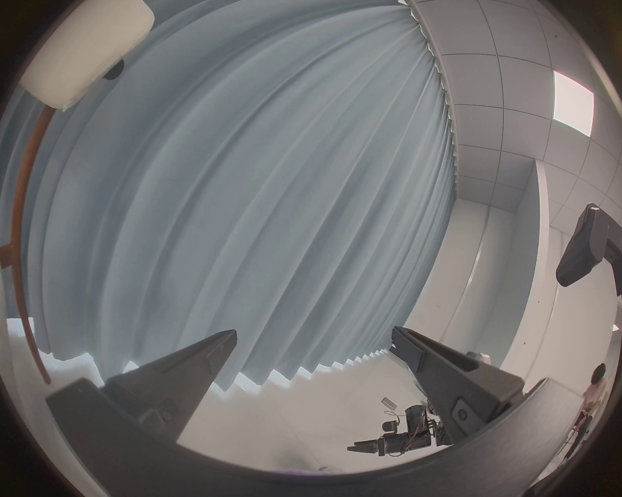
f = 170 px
Query: What distance separates pixel <437, 242> from the camera in cm? Format: JSON
Result: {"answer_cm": 193.3}
Query: Of pixel <270, 250> and pixel <169, 276>, which one is farther from the camera? Format: JSON
Result: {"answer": "pixel <270, 250>"}
Query: What's the depth to pixel <356, 130> in cm? Format: JSON
Result: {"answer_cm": 52.7}
Query: How far does pixel <192, 217> lie from the point of view of this shot in cm? Format: JSON
Result: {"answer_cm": 35.3}
Query: What distance is pixel <370, 327> from the camera at in cm? Format: JSON
Result: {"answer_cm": 126.5}
Query: From the viewpoint of this shot, is pixel <304, 189> under 40 cm away? Format: JSON
Result: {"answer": false}
